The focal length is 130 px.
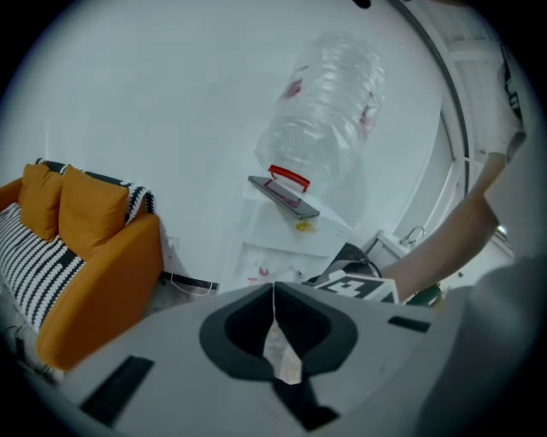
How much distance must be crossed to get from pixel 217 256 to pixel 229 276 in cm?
40.3

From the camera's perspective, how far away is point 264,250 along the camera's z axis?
0.320 metres

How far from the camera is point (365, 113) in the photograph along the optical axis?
0.205 m

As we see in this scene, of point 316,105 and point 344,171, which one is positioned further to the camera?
point 344,171

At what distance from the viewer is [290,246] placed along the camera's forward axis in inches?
11.41

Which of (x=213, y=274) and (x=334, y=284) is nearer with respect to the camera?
(x=334, y=284)

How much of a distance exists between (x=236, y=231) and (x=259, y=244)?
5.7 cm

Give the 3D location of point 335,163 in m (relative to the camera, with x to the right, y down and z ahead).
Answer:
(0.137, -0.122, 0.252)

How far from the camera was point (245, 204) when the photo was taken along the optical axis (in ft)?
0.750

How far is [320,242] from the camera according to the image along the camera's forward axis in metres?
0.305

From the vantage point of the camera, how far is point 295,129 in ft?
0.777

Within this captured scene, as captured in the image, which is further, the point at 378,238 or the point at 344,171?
the point at 378,238

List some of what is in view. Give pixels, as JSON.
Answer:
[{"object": "white water dispenser", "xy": [286, 242]}]

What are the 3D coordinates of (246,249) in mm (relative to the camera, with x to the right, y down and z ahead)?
(-62, 73, 300)

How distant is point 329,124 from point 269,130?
132 mm

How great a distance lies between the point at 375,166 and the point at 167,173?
1028 mm

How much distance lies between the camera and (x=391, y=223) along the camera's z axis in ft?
2.670

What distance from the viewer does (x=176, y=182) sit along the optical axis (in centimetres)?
45.9
